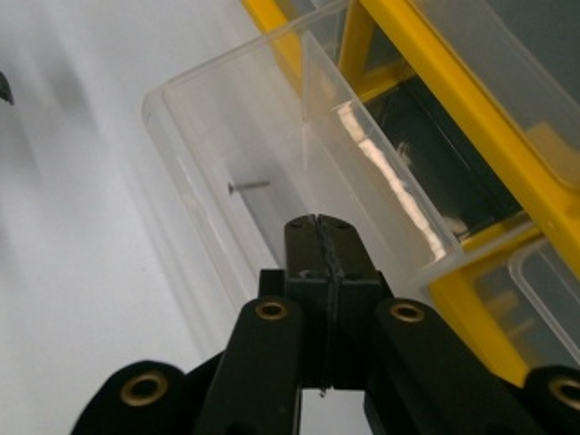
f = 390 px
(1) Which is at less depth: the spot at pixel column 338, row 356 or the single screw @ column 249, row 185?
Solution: The spot at pixel column 338, row 356.
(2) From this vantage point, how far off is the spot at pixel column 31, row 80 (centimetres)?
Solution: About 27.8 centimetres.
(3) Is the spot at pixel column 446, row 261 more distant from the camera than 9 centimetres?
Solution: Yes.
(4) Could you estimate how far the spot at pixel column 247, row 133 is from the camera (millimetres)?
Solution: About 264 millimetres.
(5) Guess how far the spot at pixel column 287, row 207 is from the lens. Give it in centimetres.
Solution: About 24.9 centimetres.
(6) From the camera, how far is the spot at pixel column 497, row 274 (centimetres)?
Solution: About 21.0 centimetres.
